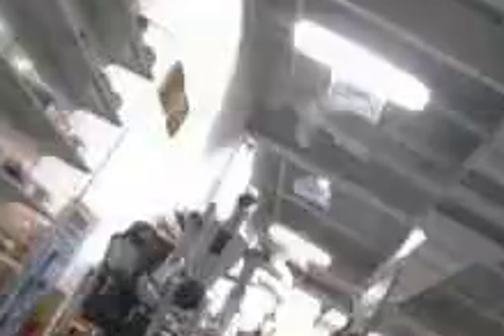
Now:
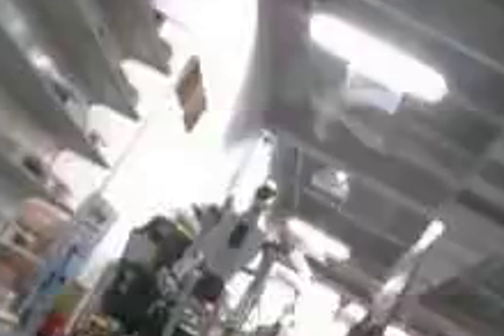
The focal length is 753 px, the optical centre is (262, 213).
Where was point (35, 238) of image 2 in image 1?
[14, 243]
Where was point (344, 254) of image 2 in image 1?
[325, 261]
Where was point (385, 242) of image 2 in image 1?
[367, 250]
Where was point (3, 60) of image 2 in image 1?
out of view
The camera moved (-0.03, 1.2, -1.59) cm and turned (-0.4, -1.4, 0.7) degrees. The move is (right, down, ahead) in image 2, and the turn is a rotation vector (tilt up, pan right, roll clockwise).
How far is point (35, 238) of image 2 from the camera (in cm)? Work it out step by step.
Same point in image 1: (14, 243)
Lens distortion: small
With the camera's turn undone = (14, 243) rotated by (0.4, 1.4, -0.7) degrees = (35, 240)
Shift in y = 240 − 238 = 2 px, too small to triangulate
Depth by eye ≈ 414.4 cm
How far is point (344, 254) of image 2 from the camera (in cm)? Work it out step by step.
Same point in image 1: (325, 261)
Lens distortion: small
With the camera's turn undone = (325, 261) rotated by (0.4, 1.4, -0.7) degrees = (344, 255)
Shift in y = 255 − 254 = 1 px, too small to triangulate
Depth by eye ≈ 924.0 cm
